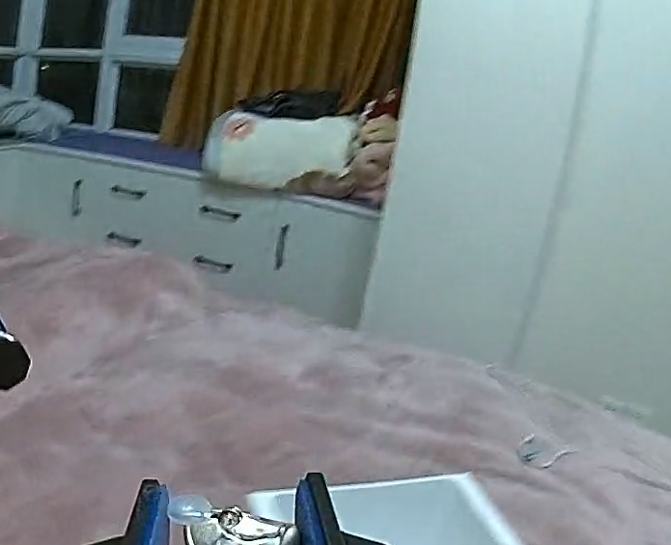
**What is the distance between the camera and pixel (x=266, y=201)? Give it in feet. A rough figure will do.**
6

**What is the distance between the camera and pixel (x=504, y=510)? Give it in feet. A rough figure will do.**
2

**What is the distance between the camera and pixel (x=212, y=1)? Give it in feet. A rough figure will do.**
7

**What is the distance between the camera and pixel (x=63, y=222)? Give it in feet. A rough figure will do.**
7

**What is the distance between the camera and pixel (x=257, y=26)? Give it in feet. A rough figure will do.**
7

